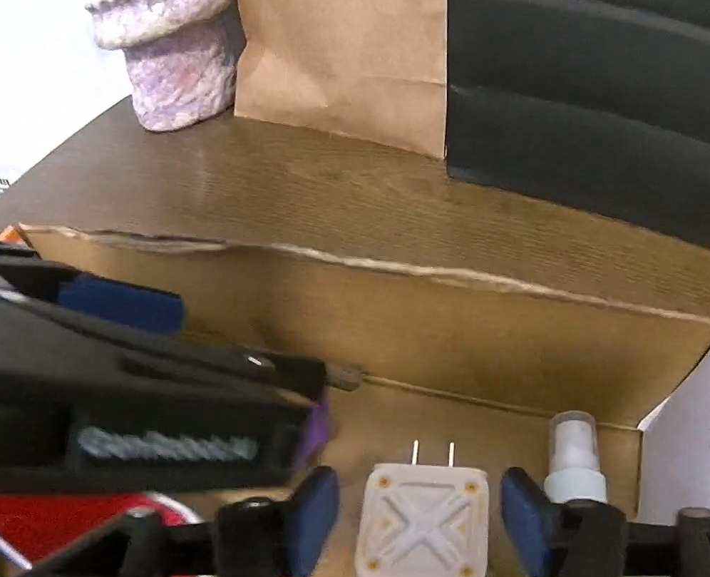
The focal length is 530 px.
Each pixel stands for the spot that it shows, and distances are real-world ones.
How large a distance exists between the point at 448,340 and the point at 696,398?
95 mm

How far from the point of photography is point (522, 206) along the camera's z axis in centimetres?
30.9

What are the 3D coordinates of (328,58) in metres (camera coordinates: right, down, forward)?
(-0.023, -0.168, 0.362)

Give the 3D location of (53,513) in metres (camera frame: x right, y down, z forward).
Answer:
(-0.122, 0.082, 0.170)

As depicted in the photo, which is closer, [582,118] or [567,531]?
[567,531]

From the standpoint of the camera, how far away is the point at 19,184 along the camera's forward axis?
0.456 m

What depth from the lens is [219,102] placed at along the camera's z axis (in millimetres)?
452

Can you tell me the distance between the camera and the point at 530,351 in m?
0.187

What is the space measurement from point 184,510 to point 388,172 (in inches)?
9.62

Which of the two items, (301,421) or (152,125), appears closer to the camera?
(301,421)

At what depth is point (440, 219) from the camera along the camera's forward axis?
1.013ft

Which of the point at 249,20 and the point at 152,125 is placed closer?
the point at 249,20

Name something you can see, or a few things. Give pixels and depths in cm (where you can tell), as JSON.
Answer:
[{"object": "white square plug adapter", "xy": [420, 535], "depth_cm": 12.0}, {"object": "small white spray bottle", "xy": [577, 460], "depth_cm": 16.4}, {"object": "red-topped white container", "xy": [85, 517]}]

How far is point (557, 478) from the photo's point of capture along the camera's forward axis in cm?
16.0

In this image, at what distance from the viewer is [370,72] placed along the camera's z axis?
34.9 centimetres

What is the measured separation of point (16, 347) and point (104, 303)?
0.362 feet

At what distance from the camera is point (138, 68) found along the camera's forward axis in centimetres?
41.4

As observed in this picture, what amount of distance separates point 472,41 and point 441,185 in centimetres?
9.6
